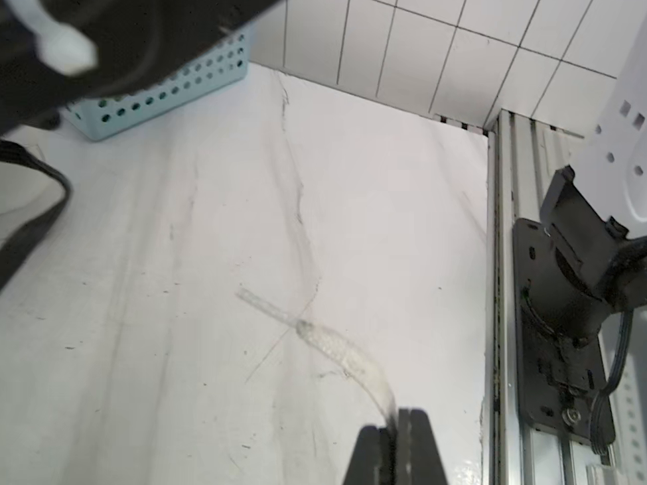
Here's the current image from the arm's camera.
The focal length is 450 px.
Question: Along the viewing direction, how far away is the spot at pixel 539,305?
Answer: ~0.352 m

Question: Estimate, in the real 3D scene, the distance from the spot at pixel 539,305 to the spot at pixel 437,320.
Answer: ~0.082 m

Question: Between the spot at pixel 468,64 and the spot at pixel 104,290, how far is it?
Answer: ~0.454 m

